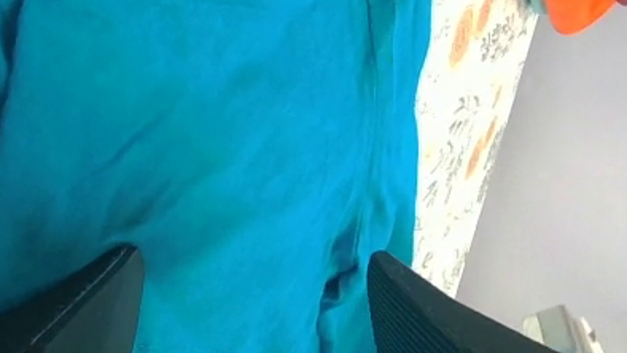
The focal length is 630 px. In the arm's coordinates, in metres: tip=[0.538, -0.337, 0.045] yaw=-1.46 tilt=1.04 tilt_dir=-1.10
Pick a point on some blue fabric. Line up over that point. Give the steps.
Blue fabric: pixel (69, 26)
Spot straight below the gripper: (187, 233)
Error right in the picture ~ -0.025 m
Error up in the picture ~ 0.059 m
Picture right, in the arm's axes = (cos(yaw), sin(yaw)) = (cos(-1.46), sin(-1.46)) = (0.111, -0.994)
Picture up, in the arm's axes = (-sin(yaw), cos(yaw)) = (0.994, 0.111)
Move = error right * picture right + error up * picture up = -0.025 * (0.111, -0.994) + 0.059 * (0.994, 0.111) = (0.056, 0.031) m
Goal = tip + move = (0.538, -0.337) + (0.056, 0.031) = (0.594, -0.306) m
Length of the move = sqrt(0.056**2 + 0.031**2) = 0.064 m
Lined up to begin with (within 0.02 m)? 0.064 >= 0.02, so no
